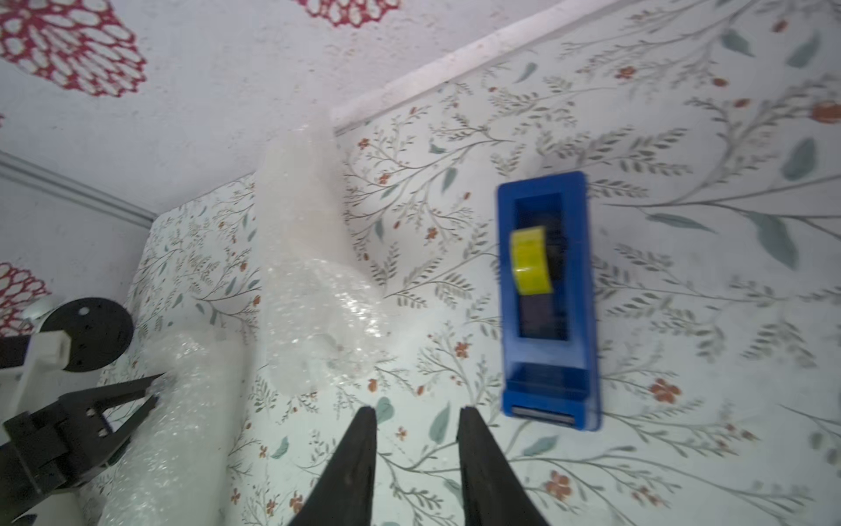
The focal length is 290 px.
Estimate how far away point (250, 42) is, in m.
0.369
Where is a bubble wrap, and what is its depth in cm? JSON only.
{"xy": [167, 490], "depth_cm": 27.7}
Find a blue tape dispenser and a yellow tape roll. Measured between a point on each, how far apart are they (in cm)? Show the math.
Blue tape dispenser: at (547, 311), depth ≈ 18.6 cm
Yellow tape roll: at (530, 267), depth ≈ 17.5 cm
Offset in the image plane ≈ 3.0 cm
Depth offset = 18.6 - 17.5 = 1.1 cm
Total distance = √(offset in the image plane² + depth offset²) = √(3.0² + 1.1²) = 3.2 cm
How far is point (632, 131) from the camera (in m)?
0.248
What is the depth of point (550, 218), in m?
0.200
